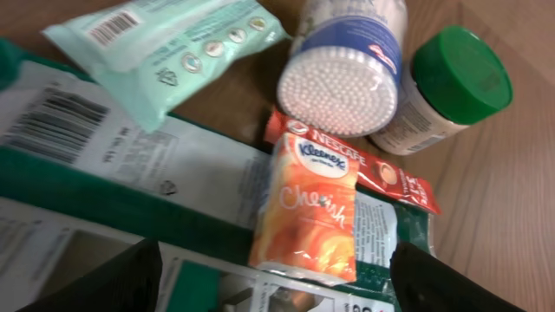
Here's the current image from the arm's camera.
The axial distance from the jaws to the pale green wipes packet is 4.0 inches.
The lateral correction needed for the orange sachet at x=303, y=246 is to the right.
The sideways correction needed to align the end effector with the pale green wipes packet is 2.8 inches to the left.
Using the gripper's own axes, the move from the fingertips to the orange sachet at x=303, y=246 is 0.5 inches to the right, 1.0 inches down and 1.2 inches forward.
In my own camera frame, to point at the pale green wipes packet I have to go up.
